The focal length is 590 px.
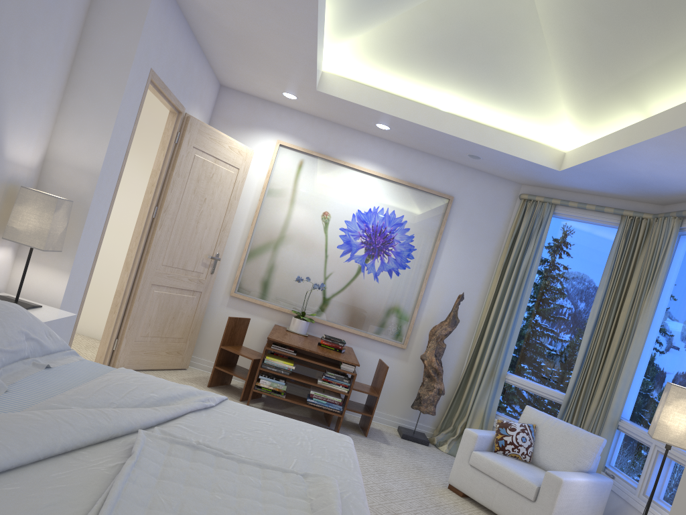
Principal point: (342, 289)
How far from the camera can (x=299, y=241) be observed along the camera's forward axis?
539 cm

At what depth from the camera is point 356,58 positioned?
4.48 metres

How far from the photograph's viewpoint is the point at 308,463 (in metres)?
2.26

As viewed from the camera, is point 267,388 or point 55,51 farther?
point 267,388

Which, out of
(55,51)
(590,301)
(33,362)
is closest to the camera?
(33,362)

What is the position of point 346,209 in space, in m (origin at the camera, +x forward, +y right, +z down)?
(5.39, 0.03, -0.73)

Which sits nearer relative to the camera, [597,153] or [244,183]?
[597,153]

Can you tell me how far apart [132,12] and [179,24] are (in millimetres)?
586

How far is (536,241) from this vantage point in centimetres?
521

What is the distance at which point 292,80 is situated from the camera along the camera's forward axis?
14.6 feet

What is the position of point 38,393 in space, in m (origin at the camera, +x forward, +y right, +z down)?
(2.16, -1.11, 0.38)

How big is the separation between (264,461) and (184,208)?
299 cm

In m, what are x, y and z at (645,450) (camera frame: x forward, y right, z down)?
(4.03, 2.05, 1.10)

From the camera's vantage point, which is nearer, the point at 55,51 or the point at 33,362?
the point at 33,362

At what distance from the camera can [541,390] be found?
5.05 meters

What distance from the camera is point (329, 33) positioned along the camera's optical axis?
4.11 m

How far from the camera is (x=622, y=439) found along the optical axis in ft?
14.2

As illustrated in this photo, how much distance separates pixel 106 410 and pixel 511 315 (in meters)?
4.00

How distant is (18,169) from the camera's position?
2.98 metres

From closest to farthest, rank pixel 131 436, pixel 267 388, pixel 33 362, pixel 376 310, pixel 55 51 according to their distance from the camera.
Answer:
pixel 131 436, pixel 33 362, pixel 55 51, pixel 267 388, pixel 376 310

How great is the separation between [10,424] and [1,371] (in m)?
0.64

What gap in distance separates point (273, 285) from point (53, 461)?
12.4ft

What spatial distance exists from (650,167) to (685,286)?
0.96m
